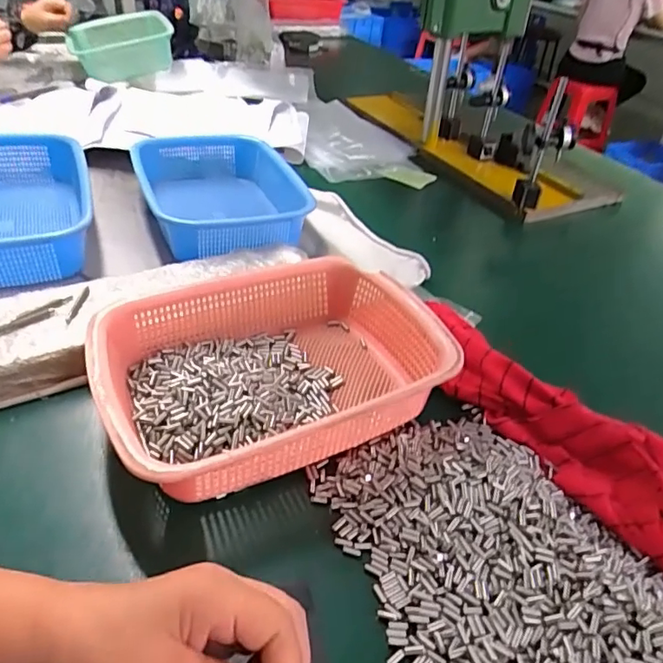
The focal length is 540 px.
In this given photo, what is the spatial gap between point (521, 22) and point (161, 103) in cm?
68.4

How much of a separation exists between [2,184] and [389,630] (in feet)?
2.443

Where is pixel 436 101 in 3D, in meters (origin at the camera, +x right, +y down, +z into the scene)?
(0.203, -0.443, 1.049)

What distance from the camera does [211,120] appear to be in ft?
3.740

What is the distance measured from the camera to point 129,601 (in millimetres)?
263

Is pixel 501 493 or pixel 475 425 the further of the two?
pixel 475 425

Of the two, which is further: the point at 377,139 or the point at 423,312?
the point at 377,139

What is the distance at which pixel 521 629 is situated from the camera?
362 millimetres

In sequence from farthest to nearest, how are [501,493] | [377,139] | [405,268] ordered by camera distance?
[377,139], [405,268], [501,493]

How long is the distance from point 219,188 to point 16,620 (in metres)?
0.698

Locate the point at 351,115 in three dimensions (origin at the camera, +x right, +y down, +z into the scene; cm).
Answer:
(4.5, -47.2, 118.9)

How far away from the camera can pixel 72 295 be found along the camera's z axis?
1.785 ft

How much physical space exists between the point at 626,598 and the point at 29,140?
2.755 ft

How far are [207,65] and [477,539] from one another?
4.002 ft

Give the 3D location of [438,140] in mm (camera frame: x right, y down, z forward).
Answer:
(212, -379, 1075)

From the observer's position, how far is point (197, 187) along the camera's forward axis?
0.852m

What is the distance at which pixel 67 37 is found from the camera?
126.3 centimetres

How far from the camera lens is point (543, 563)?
0.395 m

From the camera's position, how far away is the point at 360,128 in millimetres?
1133

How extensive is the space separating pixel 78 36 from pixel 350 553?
1350 millimetres

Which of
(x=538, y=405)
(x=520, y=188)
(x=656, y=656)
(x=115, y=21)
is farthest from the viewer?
(x=115, y=21)

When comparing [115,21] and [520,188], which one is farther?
[115,21]

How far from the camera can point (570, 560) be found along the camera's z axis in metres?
0.396
